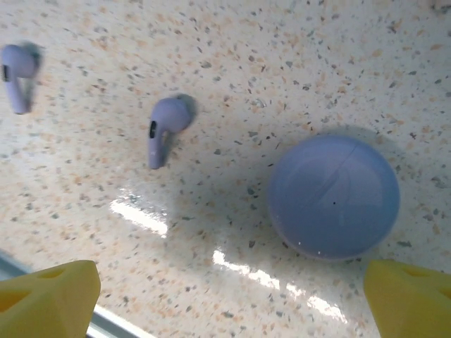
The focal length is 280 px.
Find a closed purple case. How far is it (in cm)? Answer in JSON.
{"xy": [333, 196], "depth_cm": 10.3}
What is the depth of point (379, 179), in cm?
10.0
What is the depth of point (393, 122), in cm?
11.1
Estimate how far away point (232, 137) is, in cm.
12.5
